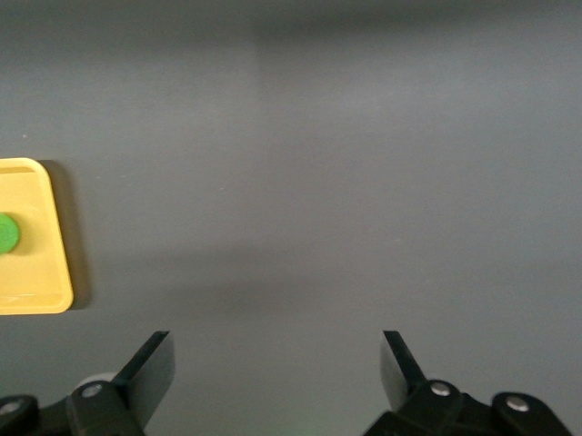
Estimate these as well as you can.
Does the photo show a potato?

No.

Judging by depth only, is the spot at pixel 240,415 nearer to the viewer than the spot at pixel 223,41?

No.

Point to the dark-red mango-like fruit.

No dark-red mango-like fruit in view, so I can't say.

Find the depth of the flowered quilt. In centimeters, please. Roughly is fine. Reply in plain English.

I can't spot any flowered quilt.

